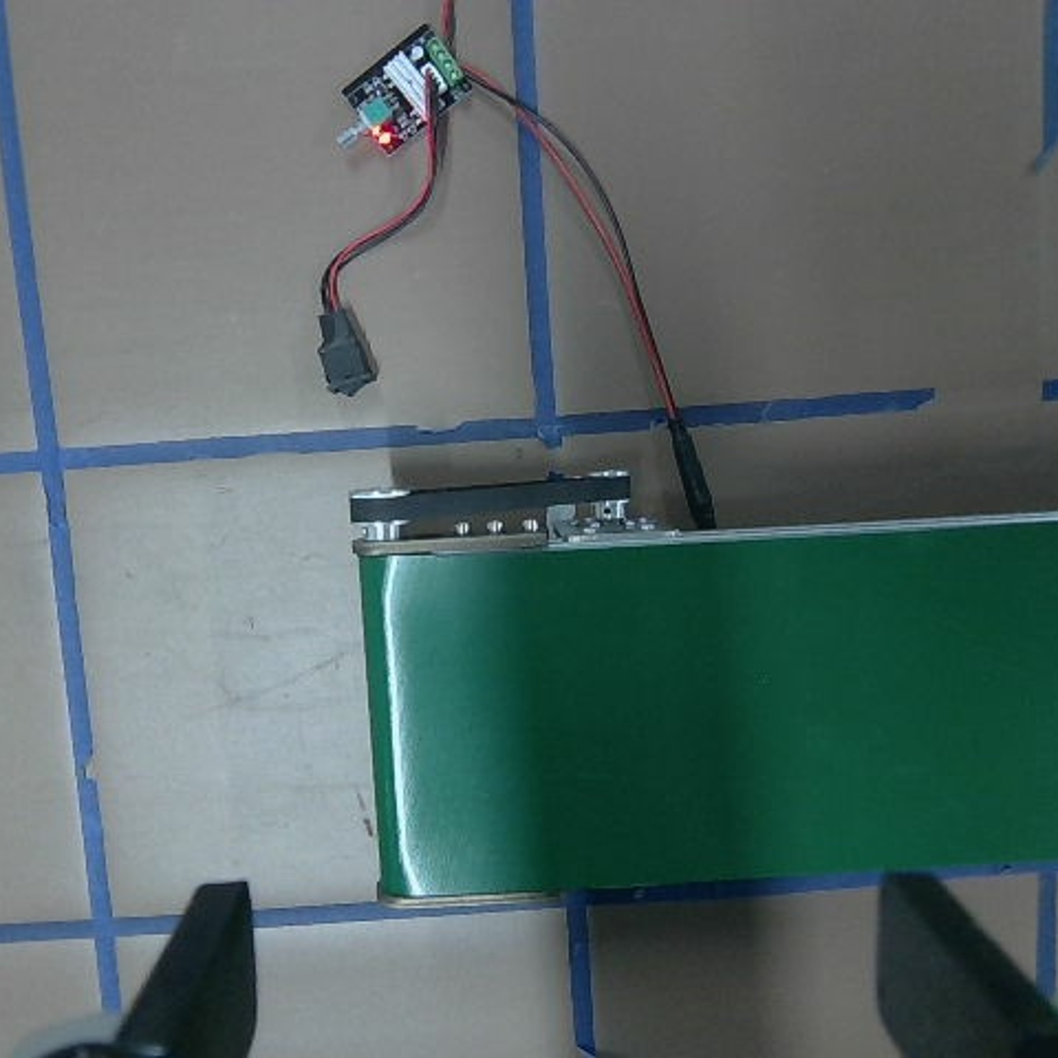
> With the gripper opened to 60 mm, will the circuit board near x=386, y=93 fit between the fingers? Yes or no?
Yes.
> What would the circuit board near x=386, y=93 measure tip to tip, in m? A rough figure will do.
0.05 m.
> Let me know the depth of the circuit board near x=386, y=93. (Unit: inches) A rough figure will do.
18 in.
